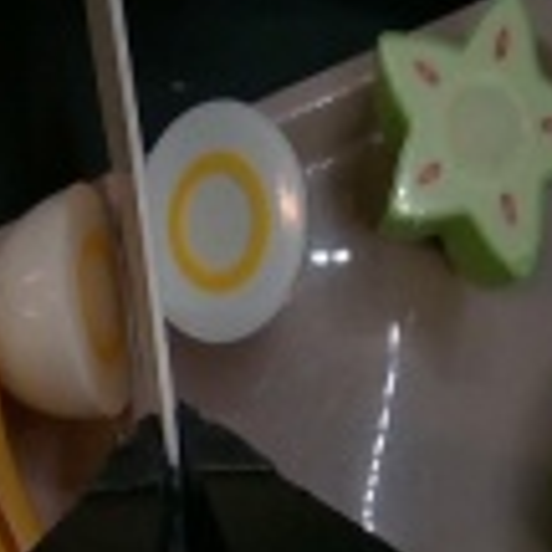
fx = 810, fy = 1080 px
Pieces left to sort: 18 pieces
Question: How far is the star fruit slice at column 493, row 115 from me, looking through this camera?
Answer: 201 millimeters

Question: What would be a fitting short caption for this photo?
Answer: Toy food on a shiny surface

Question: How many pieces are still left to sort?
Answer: There are 18 pieces left to sort.

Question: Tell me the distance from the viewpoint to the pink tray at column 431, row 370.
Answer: 213 millimeters

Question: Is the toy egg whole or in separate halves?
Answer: In separate halves

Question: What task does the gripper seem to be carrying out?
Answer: Handling or sorting toy food

